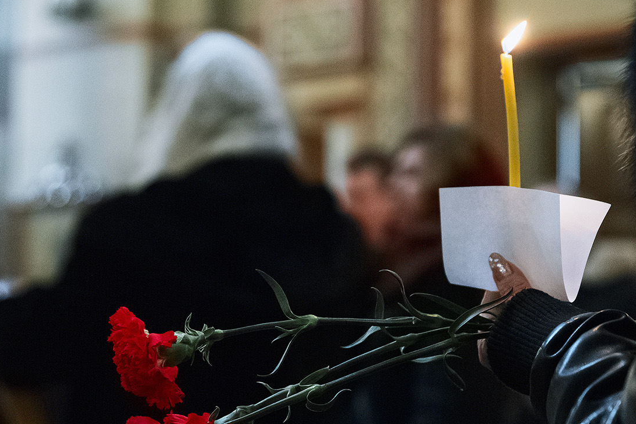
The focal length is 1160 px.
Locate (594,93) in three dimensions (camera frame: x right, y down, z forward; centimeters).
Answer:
(156, -68, 665)

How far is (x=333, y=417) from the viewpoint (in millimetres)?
2305

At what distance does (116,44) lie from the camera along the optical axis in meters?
7.48

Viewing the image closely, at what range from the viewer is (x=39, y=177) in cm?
781

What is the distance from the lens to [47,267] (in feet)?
25.6

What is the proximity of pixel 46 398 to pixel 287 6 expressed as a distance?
3.84 m

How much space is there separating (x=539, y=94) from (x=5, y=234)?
3.76 m

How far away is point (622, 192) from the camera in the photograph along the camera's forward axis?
6.33 metres

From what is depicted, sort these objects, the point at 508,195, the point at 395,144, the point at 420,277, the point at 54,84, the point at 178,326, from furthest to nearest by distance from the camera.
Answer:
1. the point at 54,84
2. the point at 395,144
3. the point at 420,277
4. the point at 178,326
5. the point at 508,195

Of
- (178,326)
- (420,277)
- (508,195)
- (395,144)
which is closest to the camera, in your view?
(508,195)

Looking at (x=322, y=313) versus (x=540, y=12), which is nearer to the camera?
(x=322, y=313)

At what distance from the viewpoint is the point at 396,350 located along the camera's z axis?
1048 mm

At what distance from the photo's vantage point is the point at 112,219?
6.85 ft

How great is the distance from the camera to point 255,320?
6.68 ft

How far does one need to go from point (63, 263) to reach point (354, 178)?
1.60 meters

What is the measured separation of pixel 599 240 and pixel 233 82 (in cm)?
154

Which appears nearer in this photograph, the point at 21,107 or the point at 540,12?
the point at 540,12

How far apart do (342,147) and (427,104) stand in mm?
718

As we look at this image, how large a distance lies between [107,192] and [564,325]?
6.54 m

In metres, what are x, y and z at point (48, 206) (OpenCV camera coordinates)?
(-1.78, -0.03, 7.59)

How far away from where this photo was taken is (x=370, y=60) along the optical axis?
663 cm

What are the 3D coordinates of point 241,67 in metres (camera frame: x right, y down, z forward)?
(-0.16, -0.30, 2.37)

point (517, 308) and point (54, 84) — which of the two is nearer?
point (517, 308)
